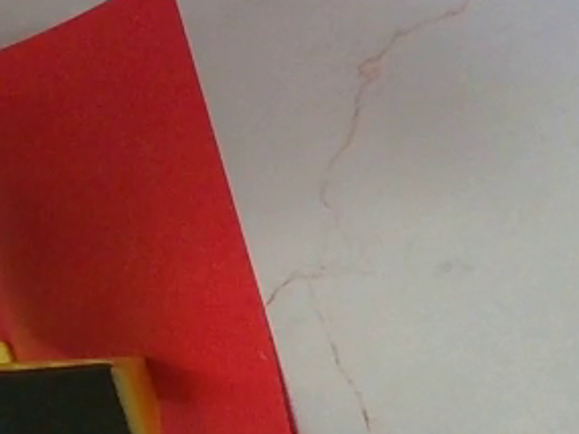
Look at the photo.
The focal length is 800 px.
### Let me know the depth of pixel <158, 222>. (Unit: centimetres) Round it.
20 centimetres

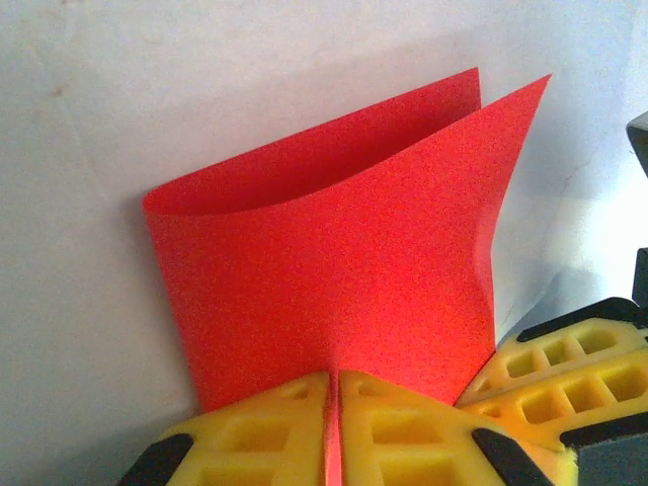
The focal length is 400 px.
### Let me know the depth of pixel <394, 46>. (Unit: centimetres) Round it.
9 centimetres

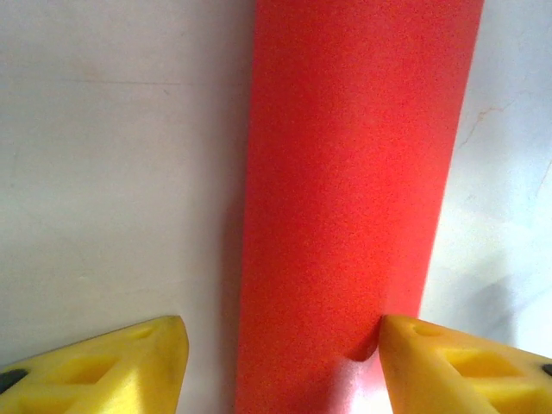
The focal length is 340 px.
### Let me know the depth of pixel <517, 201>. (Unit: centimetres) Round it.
20 centimetres

